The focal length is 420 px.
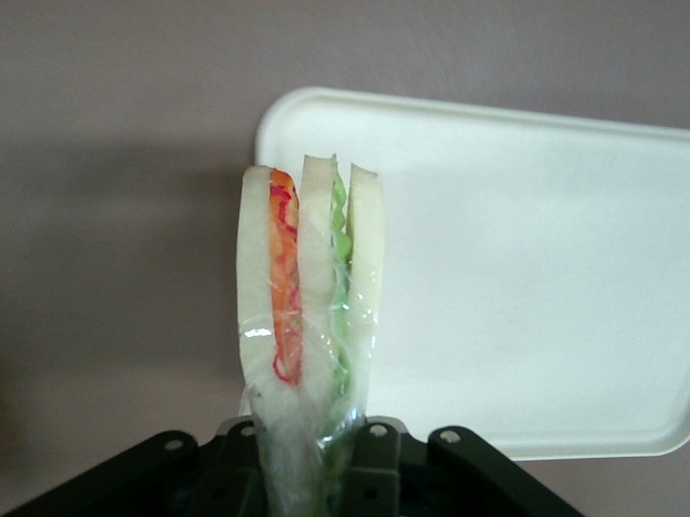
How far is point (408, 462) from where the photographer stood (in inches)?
4.31

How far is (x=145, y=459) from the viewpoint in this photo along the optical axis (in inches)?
4.09

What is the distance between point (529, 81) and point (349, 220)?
0.199 m

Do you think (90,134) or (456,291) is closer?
(90,134)

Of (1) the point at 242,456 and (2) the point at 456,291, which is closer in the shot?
(1) the point at 242,456

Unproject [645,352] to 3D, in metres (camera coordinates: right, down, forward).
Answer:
(0.244, 0.073, 0.342)

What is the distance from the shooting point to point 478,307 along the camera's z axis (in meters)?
0.306

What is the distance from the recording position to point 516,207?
0.935 ft

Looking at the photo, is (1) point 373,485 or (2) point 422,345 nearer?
(1) point 373,485

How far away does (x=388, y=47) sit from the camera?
24.1 centimetres

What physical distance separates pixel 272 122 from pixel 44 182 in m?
0.135

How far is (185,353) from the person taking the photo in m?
0.286

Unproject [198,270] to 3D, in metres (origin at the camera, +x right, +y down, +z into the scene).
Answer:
(-0.096, 0.004, 0.268)

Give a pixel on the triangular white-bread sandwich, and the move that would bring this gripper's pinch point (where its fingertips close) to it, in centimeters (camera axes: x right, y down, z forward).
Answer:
(309,312), offset (0.1, -3.9, -4.5)

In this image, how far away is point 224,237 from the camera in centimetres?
26.3

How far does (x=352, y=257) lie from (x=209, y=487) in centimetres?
6.8

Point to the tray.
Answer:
[539, 280]

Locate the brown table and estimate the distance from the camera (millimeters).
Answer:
(120, 214), 250 millimeters

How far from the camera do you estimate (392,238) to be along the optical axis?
0.917 ft
